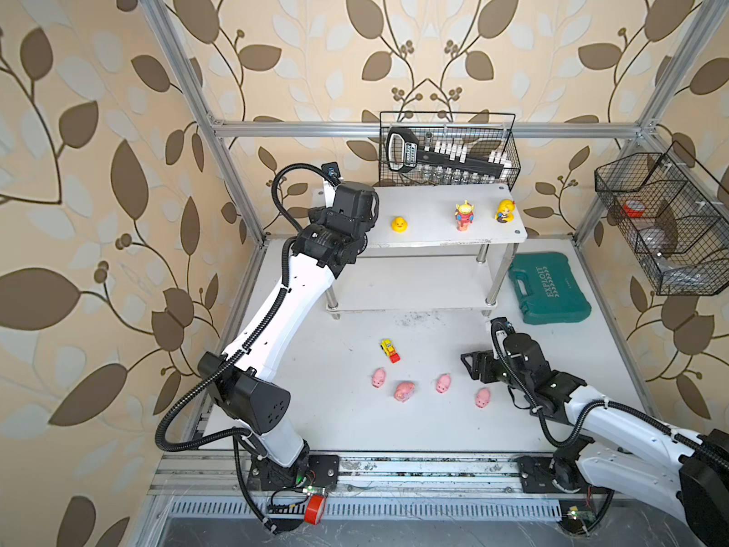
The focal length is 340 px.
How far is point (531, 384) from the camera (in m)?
0.645
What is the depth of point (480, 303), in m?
0.969
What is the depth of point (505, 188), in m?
0.856
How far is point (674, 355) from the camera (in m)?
0.839
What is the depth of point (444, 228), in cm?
76.5
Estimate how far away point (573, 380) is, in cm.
61.6
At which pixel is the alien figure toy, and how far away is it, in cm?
(464, 216), 71.6 cm
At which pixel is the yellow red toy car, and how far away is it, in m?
(388, 346), 0.929 m
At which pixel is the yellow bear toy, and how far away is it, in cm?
(503, 213), 76.1 cm
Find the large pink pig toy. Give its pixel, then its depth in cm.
(402, 391), 82.4 cm
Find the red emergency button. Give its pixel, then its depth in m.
(315, 505), 0.682 m
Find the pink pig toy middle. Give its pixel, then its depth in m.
(443, 384), 0.862 m
